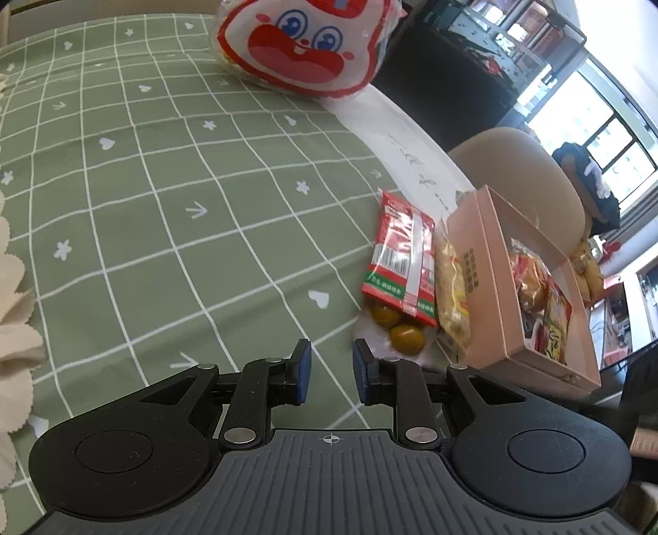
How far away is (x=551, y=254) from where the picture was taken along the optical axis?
0.345 meters

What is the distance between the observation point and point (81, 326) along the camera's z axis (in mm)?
127

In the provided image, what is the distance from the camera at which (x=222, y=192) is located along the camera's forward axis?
22.0 cm

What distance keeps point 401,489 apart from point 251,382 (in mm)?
53

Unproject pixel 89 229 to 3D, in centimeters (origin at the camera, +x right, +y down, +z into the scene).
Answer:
(-15.7, -2.8, 15.5)

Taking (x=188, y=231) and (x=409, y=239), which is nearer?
(x=188, y=231)

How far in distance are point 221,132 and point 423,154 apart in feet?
0.936

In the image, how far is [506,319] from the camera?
0.679 feet

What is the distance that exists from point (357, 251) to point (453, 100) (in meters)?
1.988

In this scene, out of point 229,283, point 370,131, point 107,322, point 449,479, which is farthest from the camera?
point 370,131

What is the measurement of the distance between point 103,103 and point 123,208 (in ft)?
0.502

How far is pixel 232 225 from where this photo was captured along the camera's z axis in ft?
0.687

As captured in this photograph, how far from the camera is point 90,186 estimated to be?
168mm

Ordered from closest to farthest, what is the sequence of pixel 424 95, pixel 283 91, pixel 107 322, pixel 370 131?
pixel 107 322 < pixel 283 91 < pixel 370 131 < pixel 424 95

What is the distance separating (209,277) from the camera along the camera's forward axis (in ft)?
0.596

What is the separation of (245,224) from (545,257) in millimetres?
385

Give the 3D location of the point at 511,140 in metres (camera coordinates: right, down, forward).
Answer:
(0.456, -0.328, 0.622)

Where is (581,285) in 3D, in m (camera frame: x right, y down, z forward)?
(1.567, 0.086, 1.442)

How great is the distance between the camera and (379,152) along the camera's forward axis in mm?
355

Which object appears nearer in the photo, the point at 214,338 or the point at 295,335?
the point at 214,338

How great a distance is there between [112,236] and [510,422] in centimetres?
21.8

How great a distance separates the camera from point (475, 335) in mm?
230

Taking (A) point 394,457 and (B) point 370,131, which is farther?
(B) point 370,131
